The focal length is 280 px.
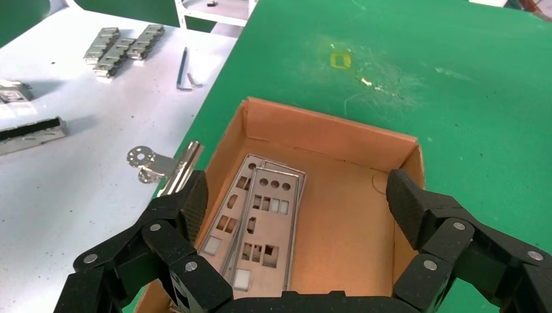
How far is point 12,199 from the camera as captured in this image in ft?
1.22

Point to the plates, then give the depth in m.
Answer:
(260, 209), 0.268 m

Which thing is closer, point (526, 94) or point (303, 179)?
point (303, 179)

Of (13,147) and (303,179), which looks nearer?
(303,179)

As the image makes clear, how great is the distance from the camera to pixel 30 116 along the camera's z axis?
463mm

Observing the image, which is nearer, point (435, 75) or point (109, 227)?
point (109, 227)

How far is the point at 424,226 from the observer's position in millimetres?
122

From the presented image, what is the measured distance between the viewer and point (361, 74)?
41.2cm

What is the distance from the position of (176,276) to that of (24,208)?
0.41 meters

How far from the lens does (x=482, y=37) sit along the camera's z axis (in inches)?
19.93

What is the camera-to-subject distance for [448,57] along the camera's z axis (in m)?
0.46

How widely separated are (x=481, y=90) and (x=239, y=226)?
405 millimetres

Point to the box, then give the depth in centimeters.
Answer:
(325, 130), 29.3 centimeters

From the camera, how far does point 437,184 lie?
309 millimetres

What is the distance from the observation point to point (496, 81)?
0.43 m

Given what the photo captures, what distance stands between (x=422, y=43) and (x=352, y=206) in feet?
1.17

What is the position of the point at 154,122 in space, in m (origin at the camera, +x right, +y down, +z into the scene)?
(-0.203, -0.062, 0.468)

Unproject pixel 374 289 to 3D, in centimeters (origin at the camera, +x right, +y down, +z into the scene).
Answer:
(8.4, 11.1, 24.2)

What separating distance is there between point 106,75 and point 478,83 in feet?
2.07
